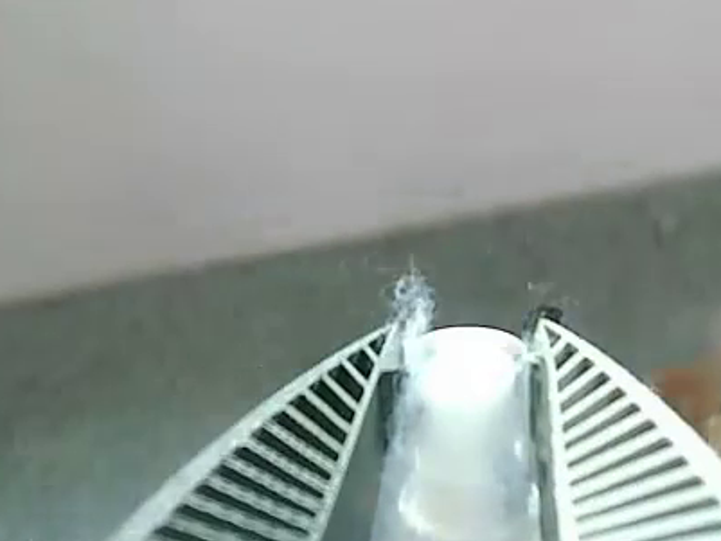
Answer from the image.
* **the wall at (401, 99) depth (from camera) (inches):** 19
* **est. distance the wall at (401, 99) to the spot at pixel (83, 135) (inches):** 8
* **camera proximity the spot at pixel (252, 457) vs the spot at pixel (565, 49):** spot at pixel (252, 457)
* **the spot at pixel (83, 135) camera depth (inches):** 20
* **range to the spot at pixel (315, 160) (inches):** 21
* **sensor-to-spot at pixel (124, 150) distance (inches):** 20
* **the spot at pixel (258, 15) distance from viewpoint (inches):** 18
* **sensor-to-spot at pixel (439, 51) distance (inches):** 18
